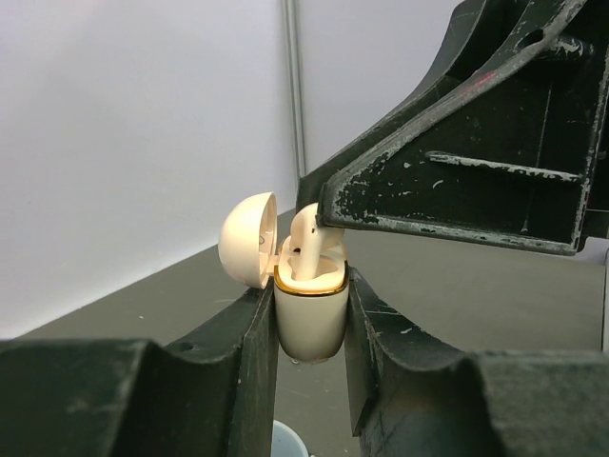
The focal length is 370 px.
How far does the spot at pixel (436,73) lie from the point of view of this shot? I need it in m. Roughly 0.15 m
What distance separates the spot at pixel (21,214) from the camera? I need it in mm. Roughly 569 mm
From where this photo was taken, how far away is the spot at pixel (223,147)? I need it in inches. Roughly 34 in
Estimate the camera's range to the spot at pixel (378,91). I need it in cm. Roughly 87 cm
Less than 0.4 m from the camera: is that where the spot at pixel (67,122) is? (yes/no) No
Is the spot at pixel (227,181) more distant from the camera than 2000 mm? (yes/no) No
